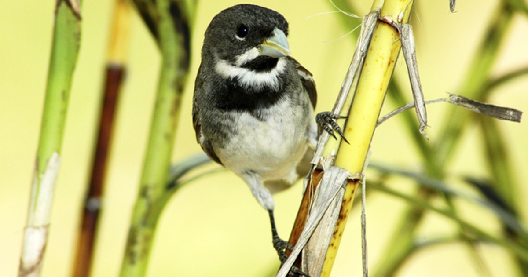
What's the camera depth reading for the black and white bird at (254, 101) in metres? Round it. 0.30 meters.
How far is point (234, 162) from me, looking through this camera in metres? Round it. 0.32 meters.
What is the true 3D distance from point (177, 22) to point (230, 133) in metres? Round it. 0.07 meters.
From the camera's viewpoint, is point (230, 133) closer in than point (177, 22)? No.
